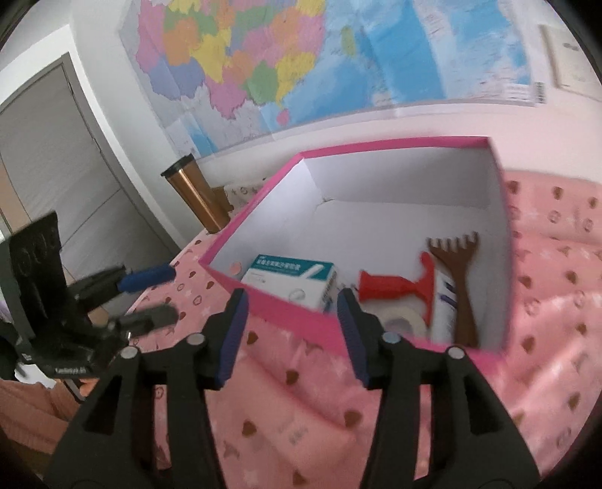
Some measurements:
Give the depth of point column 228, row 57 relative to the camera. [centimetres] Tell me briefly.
Relative to the camera, point column 228, row 57 sits at a depth of 32.9 centimeters.
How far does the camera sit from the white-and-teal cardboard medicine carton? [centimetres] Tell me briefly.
The range from the camera to the white-and-teal cardboard medicine carton is 25.6 centimeters.
